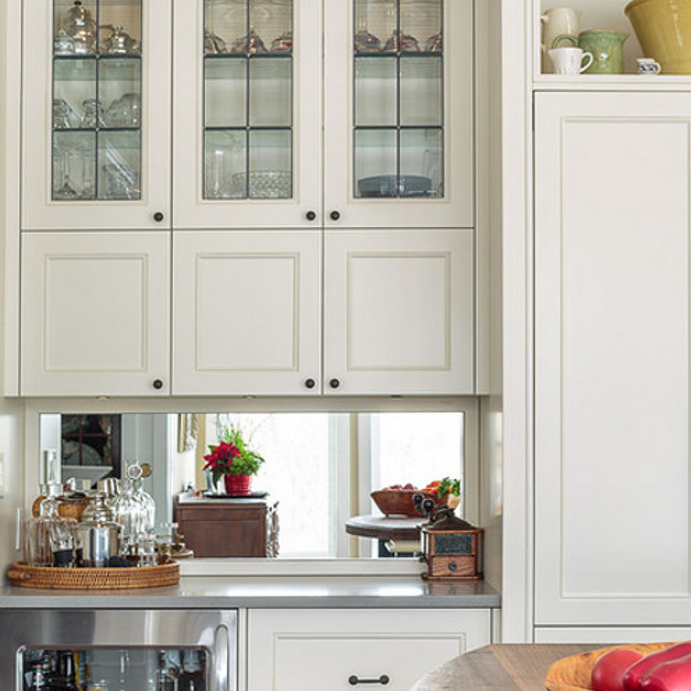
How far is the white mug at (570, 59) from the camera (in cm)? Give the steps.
Endpoints: (548, 59), (592, 59)
True size ≈ 11.5 cm
Apparent size = 592 − 548 = 44 px
Focal length ≈ 1330 px
Depth = focal length × true size ÷ apparent size = 1330 × 11.5 ÷ 44 = 347.6 cm
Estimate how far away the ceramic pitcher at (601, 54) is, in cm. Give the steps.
Endpoints: (578, 39), (627, 39)
True size ≈ 13.1 cm
Apparent size = 627 − 578 = 49 px
Depth = focal length × true size ÷ apparent size = 1330 × 13.1 ÷ 49 = 355.6 cm
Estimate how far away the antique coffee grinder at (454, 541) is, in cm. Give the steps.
Endpoints: (446, 495), (446, 580)
True size ≈ 23.9 cm
Apparent size = 580 − 495 = 85 px
Depth = focal length × true size ÷ apparent size = 1330 × 23.9 ÷ 85 = 374.0 cm
